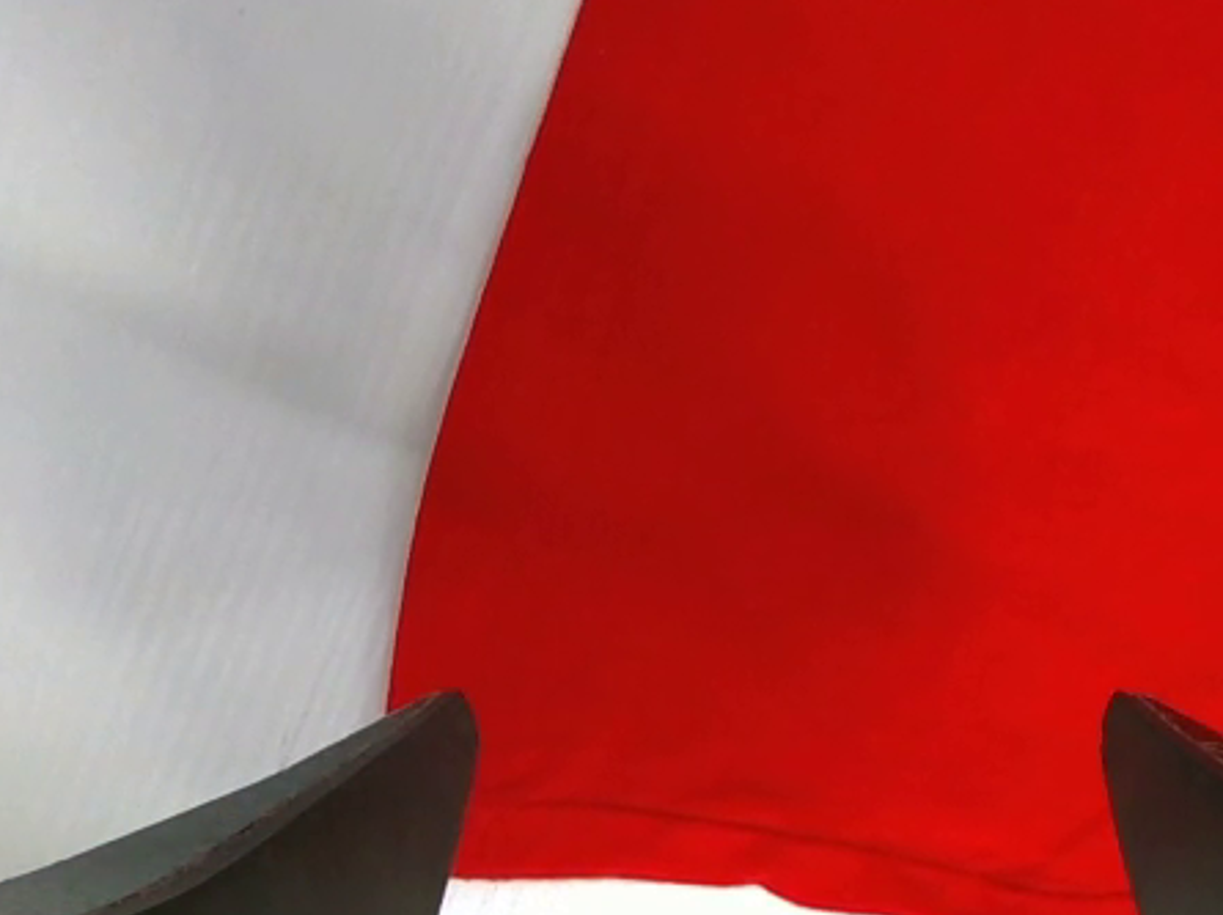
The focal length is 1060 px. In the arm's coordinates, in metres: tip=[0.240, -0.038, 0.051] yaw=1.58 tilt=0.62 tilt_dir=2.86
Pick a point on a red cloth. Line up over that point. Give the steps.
Red cloth: at (1023, 317)
Going straight down, the gripper lands at: (717, 623)
Offset right in the image ≈ 0.053 m
Offset up in the image ≈ 0.053 m
Image right, in the arm's axes = (cos(yaw), sin(yaw)) = (cos(1.58), sin(1.58)) = (-0.009, 1.000)
Image up, in the arm's axes = (-sin(yaw), cos(yaw)) = (-1.000, -0.009)
Move = offset right × image right + offset up × image up = 0.053 × (-0.009, 1.000) + 0.053 × (-1.000, -0.009) = (-0.053, 0.053) m
New position = tip + move = (0.240, -0.038) + (-0.053, 0.053) = (0.187, 0.015) m
Distance to move = √((-0.053)² + 0.053²) = 0.075 m
Already lined up (within 0.02 m)? 0.075 ≥ 0.02, so no
